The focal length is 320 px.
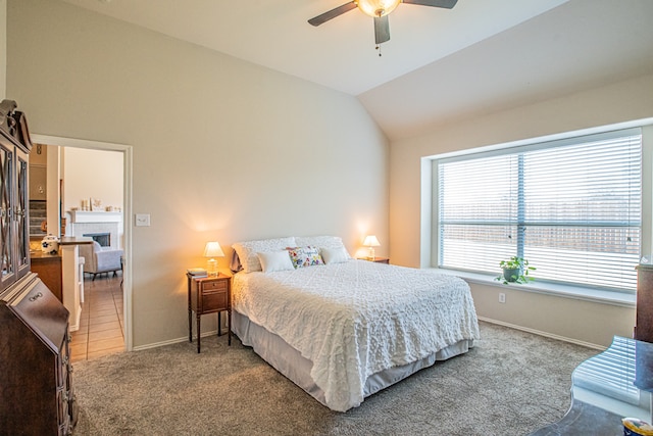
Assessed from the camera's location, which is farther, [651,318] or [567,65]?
[567,65]

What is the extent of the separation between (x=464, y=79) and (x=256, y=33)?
2414 millimetres

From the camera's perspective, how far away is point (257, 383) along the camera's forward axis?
2.55m

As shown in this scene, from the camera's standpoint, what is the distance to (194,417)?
2121 mm

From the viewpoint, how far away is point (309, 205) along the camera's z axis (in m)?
4.43

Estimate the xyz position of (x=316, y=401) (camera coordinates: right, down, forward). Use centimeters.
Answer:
(-7, 131, 230)

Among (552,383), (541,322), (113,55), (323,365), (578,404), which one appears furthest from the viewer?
(541,322)

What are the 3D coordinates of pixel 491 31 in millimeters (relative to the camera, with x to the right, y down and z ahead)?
(1604, -1817, 3146)

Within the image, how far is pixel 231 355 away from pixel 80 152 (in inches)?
275

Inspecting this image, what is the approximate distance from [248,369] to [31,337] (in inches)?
68.2

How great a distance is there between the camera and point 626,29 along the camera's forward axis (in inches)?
108

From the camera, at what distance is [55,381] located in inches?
56.1

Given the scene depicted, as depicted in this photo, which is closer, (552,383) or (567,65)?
(552,383)

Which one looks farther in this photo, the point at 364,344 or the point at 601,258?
the point at 601,258

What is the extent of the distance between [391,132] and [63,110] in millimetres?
4135

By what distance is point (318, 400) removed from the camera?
228cm

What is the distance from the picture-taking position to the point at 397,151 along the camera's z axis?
209 inches

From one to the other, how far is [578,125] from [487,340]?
247cm

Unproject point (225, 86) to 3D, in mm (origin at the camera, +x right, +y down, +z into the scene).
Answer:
(-1143, -1497, 3676)

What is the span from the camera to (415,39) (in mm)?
3293

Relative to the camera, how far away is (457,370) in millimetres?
2773

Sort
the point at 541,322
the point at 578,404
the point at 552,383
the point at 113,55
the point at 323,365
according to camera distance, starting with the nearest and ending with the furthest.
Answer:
the point at 578,404, the point at 323,365, the point at 552,383, the point at 113,55, the point at 541,322

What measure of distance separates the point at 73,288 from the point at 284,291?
2.73 meters
